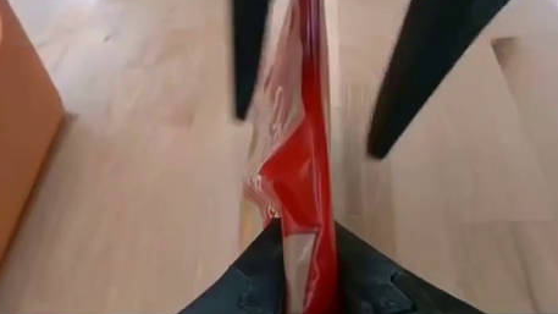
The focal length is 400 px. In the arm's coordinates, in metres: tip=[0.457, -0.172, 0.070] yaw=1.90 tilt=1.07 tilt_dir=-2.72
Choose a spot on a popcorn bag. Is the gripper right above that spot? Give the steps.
Popcorn bag: pixel (299, 180)
Going straight down, the gripper lands at: (303, 240)
Offset right in the picture ≈ 0.003 m
Offset up in the picture ≈ -0.002 m
Picture right, in the arm's axes = (cos(yaw), sin(yaw)) = (cos(1.90), sin(1.90)) = (-0.323, 0.946)
Picture up, in the arm's axes = (-sin(yaw), cos(yaw)) = (-0.946, -0.323)
Move = offset right · picture right + offset up · picture up = 0.003 · (-0.323, 0.946) + (-0.002) · (-0.946, -0.323) = (0.001, 0.003) m
New position = tip + move = (0.457, -0.172) + (0.001, 0.003) = (0.458, -0.169) m
Distance to move = √(0.001² + 0.003²) = 0.003 m
Lined up (within 0.02 m)? 0.003 < 0.02, so yes
